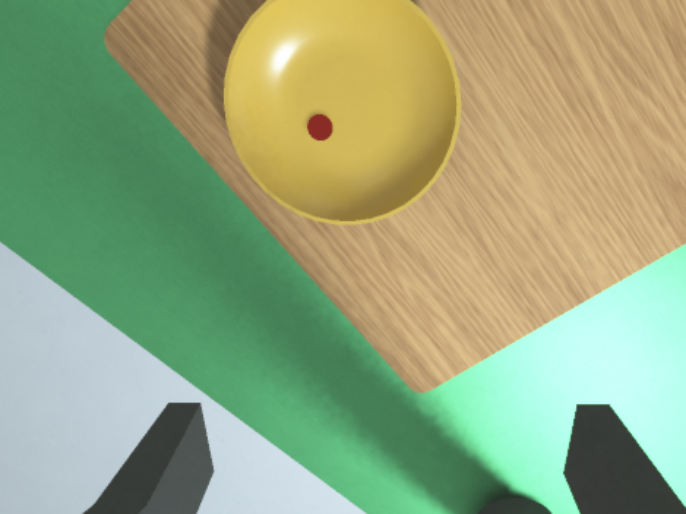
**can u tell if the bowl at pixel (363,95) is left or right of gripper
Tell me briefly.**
Left, judging by the image.

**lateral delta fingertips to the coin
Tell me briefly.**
2 inches to the left, more or less.

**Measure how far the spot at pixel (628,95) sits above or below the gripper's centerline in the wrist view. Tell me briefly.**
Approximately 2 inches up.

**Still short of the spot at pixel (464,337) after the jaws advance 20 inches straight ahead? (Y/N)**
N

